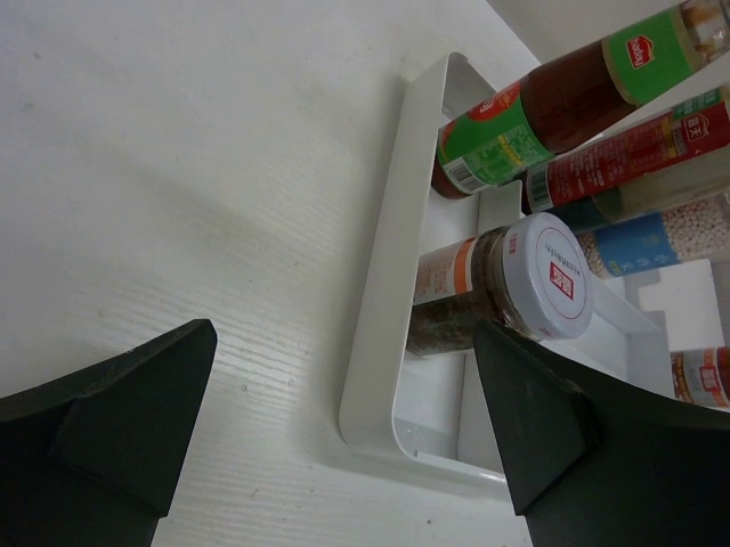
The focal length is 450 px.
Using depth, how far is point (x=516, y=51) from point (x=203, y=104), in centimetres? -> approximately 38 cm
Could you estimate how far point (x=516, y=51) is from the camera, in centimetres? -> approximately 47 cm
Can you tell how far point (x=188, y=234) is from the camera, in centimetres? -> approximately 20 cm
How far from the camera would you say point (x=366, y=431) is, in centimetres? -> approximately 21 cm
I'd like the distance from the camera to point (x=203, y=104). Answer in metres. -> approximately 0.22 m
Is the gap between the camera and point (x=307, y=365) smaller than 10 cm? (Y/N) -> N
